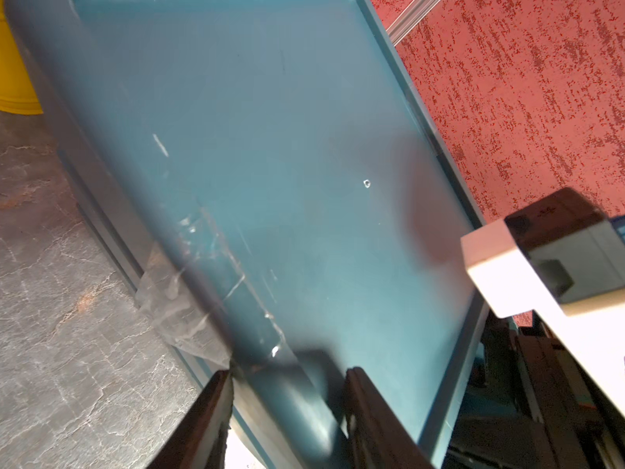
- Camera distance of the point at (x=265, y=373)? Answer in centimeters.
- 7.8 cm.
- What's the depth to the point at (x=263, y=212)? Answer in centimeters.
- 9.5 cm.
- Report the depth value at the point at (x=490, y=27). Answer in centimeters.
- 59.5 cm.
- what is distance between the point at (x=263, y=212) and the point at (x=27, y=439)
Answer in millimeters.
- 266 mm.
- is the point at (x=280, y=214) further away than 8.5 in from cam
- No.
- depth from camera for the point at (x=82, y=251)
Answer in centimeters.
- 22.5 cm.
